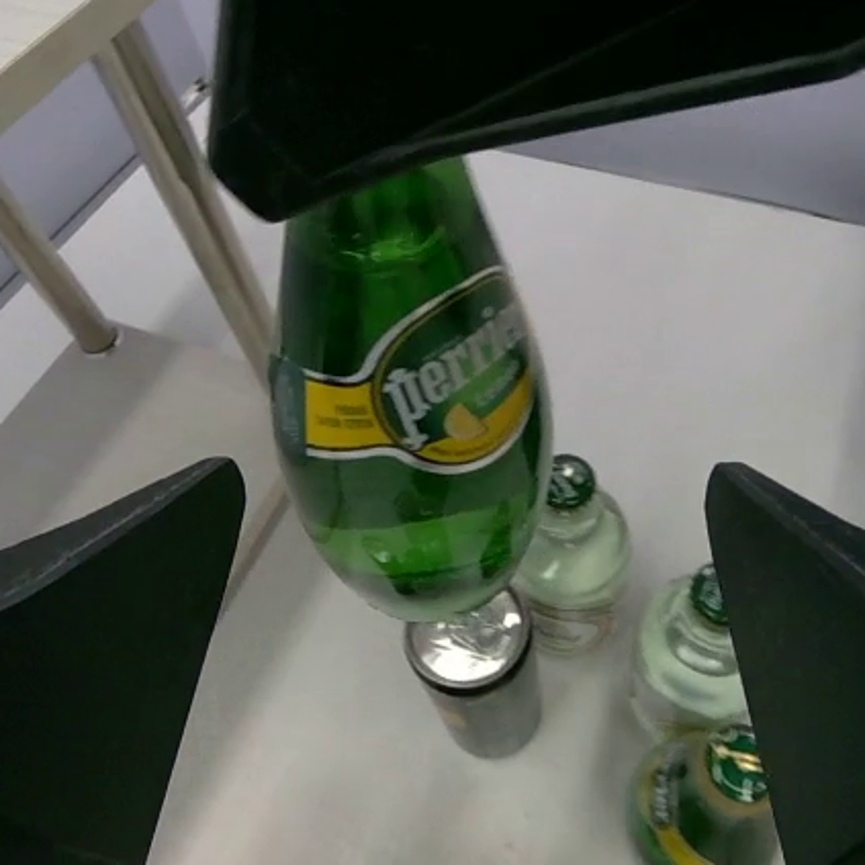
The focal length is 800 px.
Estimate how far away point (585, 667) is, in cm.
46.6
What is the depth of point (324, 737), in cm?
45.7
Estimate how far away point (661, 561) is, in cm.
50.1
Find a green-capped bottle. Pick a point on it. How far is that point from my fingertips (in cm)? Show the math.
Where the fingertips would meet: pixel (473, 477), depth ~ 14.9 cm
Green-capped bottle: pixel (414, 424), depth ~ 14.5 cm
Forward = object depth - fingertip depth = 14.5 - 14.9 = -0.4 cm
Right of the fingertips ~ -1.1 cm
Down from the fingertips ~ -1.0 cm
Distance = sqrt(forward**2 + right**2 + down**2) = sqrt((-0.4)**2 + (-1.1)**2 + (-1.0)**2) = 1.5 cm
